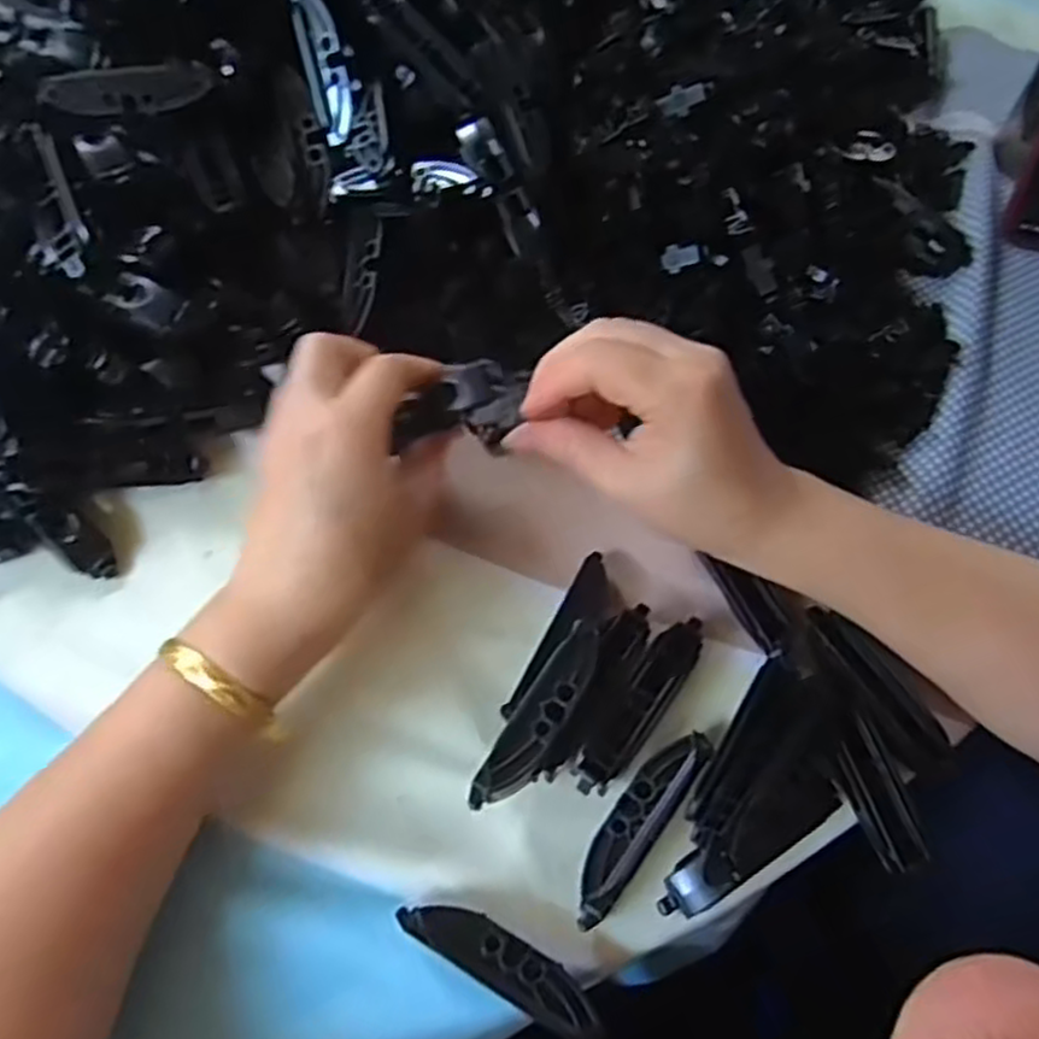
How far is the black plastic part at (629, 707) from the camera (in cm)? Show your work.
Endpoints: (692, 620), (578, 790)
Real size ≈ 8.3 cm
Size in the image = √((692 - 578)² + (790 - 620)²) = 205 px
Focal length ≈ 840 px
Distance = focal length × real size / size in the image = 840 × 8.3 / 205 = 34.0 cm
